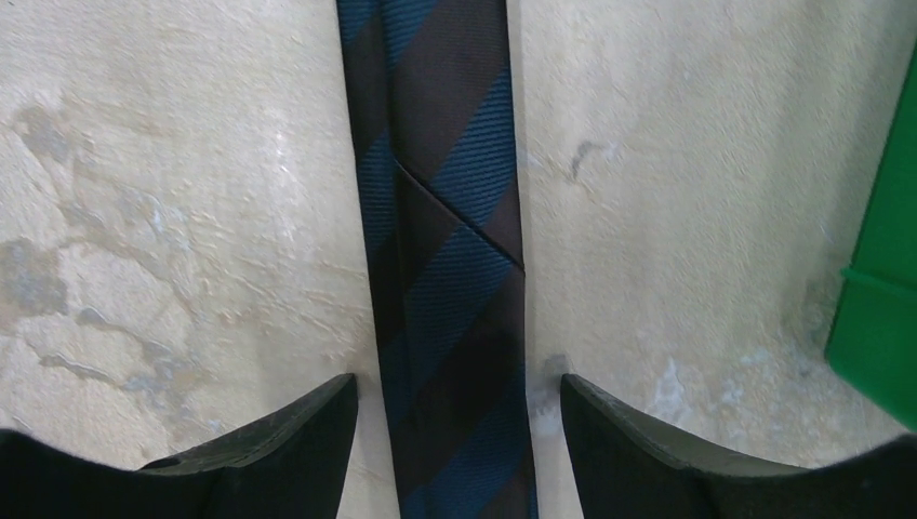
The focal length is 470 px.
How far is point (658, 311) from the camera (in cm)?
14.7
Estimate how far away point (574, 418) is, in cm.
12.9
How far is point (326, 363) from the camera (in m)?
0.151
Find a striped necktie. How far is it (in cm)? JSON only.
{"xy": [425, 45], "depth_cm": 11.6}
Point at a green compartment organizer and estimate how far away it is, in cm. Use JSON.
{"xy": [871, 351], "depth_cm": 13.0}
